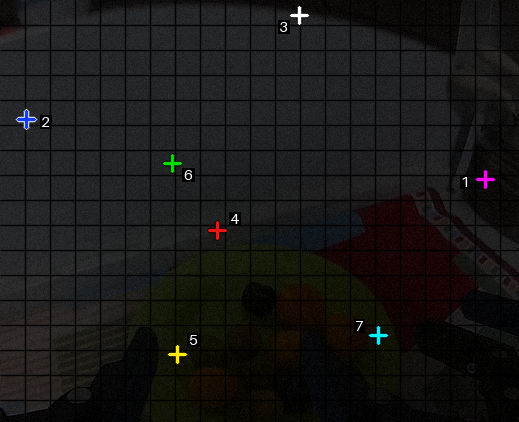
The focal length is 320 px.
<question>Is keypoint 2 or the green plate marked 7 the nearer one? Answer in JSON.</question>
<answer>{"value": "keypoint 2"}</answer>
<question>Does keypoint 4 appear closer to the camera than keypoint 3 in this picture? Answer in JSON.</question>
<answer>{"value": false}</answer>
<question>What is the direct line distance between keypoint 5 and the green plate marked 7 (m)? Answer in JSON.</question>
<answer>{"value_m": 0.169}</answer>
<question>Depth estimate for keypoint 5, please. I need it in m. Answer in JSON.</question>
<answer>{"value_m": 0.226}</answer>
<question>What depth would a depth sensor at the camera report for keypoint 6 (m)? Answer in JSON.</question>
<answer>{"value_m": 0.266}</answer>
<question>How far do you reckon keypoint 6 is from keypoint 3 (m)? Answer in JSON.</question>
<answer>{"value_m": 0.178}</answer>
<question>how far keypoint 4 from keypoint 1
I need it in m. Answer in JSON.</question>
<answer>{"value_m": 0.467}</answer>
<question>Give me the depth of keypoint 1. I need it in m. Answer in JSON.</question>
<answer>{"value_m": 0.460}</answer>
